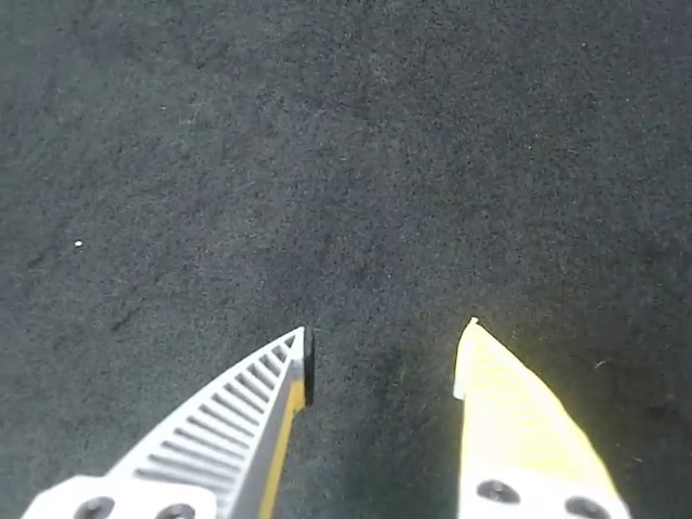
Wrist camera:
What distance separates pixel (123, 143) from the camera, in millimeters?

193

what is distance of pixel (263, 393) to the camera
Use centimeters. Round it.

10

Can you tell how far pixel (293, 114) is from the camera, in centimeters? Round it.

20

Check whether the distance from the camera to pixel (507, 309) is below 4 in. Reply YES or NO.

NO.

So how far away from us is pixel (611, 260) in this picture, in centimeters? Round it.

18

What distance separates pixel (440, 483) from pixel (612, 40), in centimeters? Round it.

19

